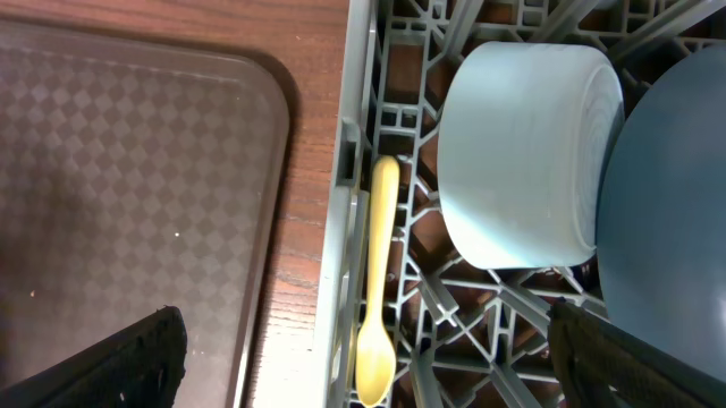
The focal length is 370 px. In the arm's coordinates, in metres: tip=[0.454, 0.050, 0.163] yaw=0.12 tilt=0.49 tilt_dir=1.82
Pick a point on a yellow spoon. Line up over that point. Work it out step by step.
Yellow spoon: pixel (374, 355)
Going straight down, the gripper lands at: (375, 269)
Gap right in the image ≈ 0.000 m
Gap up in the image ≈ -0.054 m
Image right, in the arm's axes = (cos(yaw), sin(yaw)) = (cos(0.12), sin(0.12)) = (0.993, 0.120)
Image up, in the arm's axes = (-sin(yaw), cos(yaw)) = (-0.120, 0.993)
Move = gap right * image right + gap up * image up = 0.000 * (0.993, 0.120) + (-0.054) * (-0.120, 0.993) = (0.006, -0.054) m
Goal = tip + move = (0.454, 0.050) + (0.006, -0.054) = (0.460, -0.004) m
Distance to move = sqrt(0.006^2 + (-0.054)^2) = 0.054 m
Lined up already (within 0.02 m)? 0.054 >= 0.02, so no
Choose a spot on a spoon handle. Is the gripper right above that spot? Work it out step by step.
Spoon handle: pixel (387, 173)
Going straight down, the gripper lands at: (375, 269)
Gap right in the image ≈ 0.007 m
Gap up in the image ≈ 0.062 m
Image right, in the arm's axes = (cos(yaw), sin(yaw)) = (cos(0.12), sin(0.12)) = (0.993, 0.120)
Image up, in the arm's axes = (-sin(yaw), cos(yaw)) = (-0.120, 0.993)
Move = gap right * image right + gap up * image up = 0.007 * (0.993, 0.120) + 0.062 * (-0.120, 0.993) = (0.000, 0.062) m
Goal = tip + move = (0.454, 0.050) + (0.000, 0.062) = (0.454, 0.112) m
Distance to move = sqrt(0.000^2 + 0.062^2) = 0.062 m
Lined up (within 0.02 m)? 0.062 >= 0.02, so no
